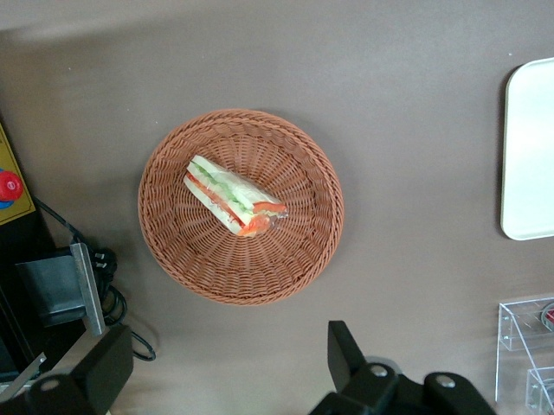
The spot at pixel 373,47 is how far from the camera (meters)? 0.462m
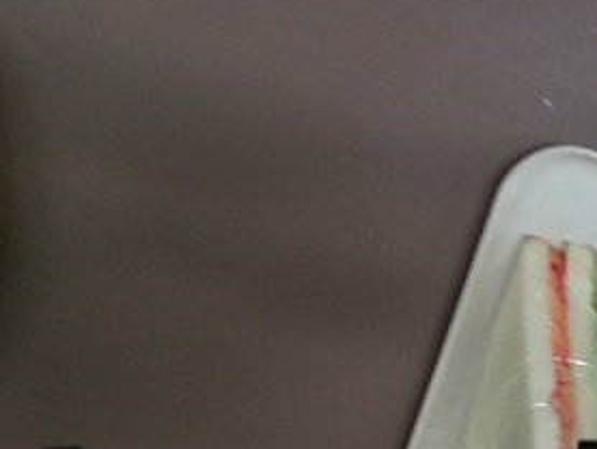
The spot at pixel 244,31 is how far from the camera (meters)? 0.401m
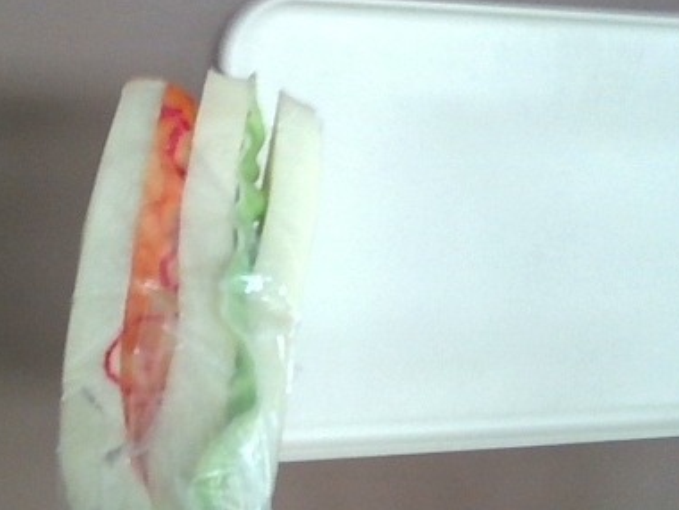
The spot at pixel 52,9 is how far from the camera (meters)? 0.326m
